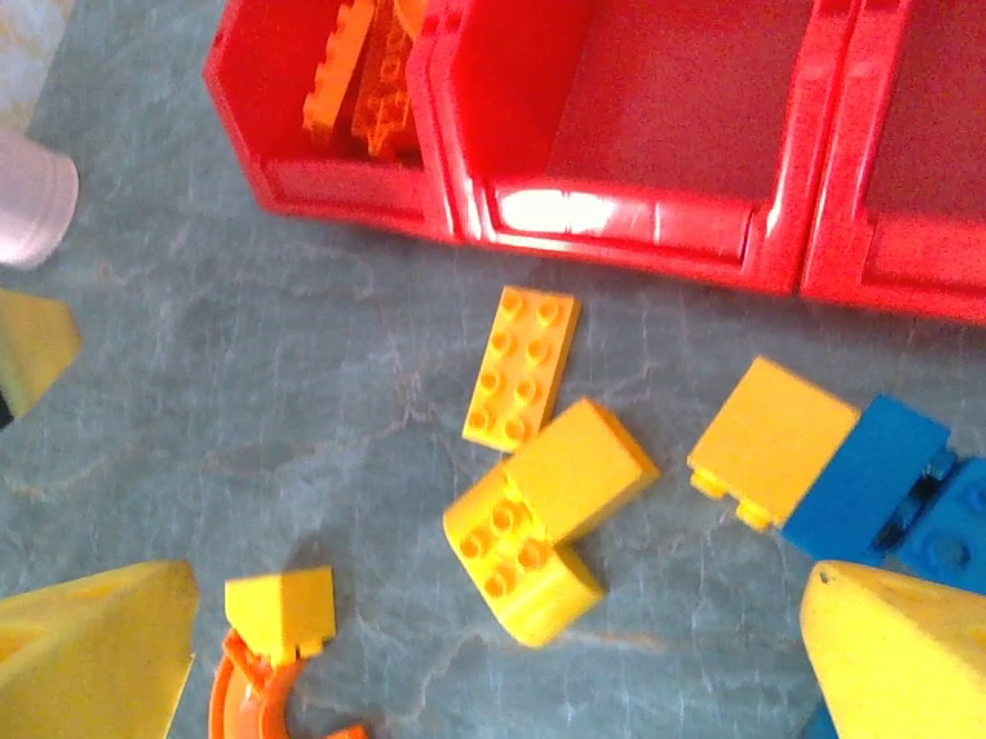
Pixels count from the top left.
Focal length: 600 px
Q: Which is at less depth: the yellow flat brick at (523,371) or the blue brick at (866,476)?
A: The blue brick.
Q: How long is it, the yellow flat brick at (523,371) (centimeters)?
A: 6 cm.
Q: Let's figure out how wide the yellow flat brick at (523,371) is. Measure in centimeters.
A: 3 cm.
